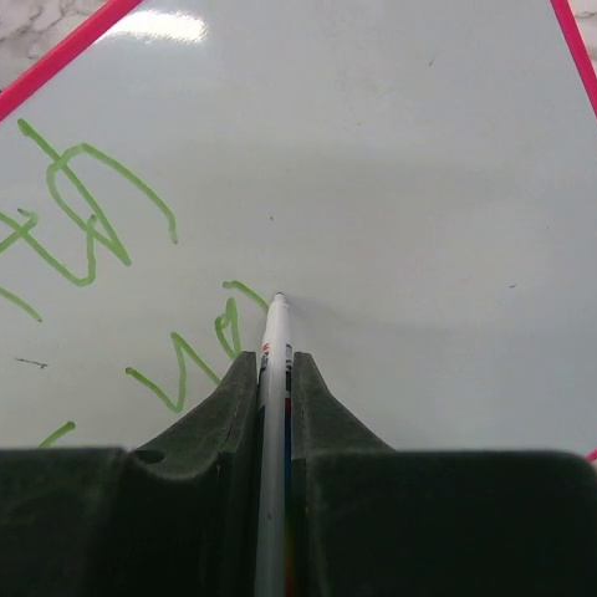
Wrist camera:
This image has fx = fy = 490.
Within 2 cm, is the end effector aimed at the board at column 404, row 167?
no

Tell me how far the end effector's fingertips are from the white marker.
7.2 cm

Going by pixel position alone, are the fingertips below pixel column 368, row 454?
no

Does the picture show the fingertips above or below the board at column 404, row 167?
below

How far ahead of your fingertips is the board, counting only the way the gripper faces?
7.1 cm

